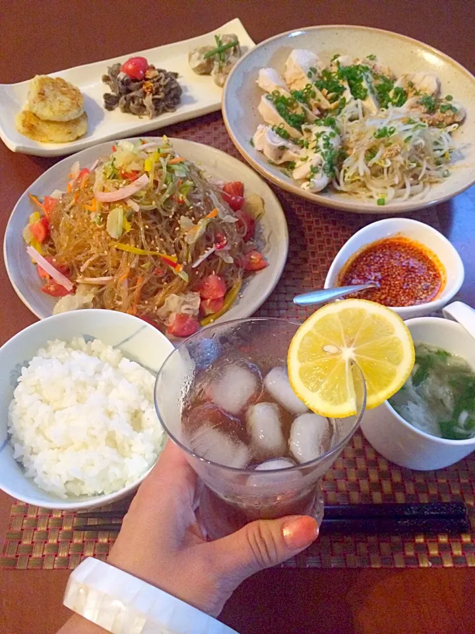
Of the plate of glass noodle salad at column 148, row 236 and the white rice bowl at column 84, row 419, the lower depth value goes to the white rice bowl.
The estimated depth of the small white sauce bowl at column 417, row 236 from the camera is 44 cm.
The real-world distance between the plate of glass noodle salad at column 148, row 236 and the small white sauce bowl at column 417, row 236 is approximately 20 cm.
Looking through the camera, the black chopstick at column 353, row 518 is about 34 cm away.
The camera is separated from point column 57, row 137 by 53 cm.
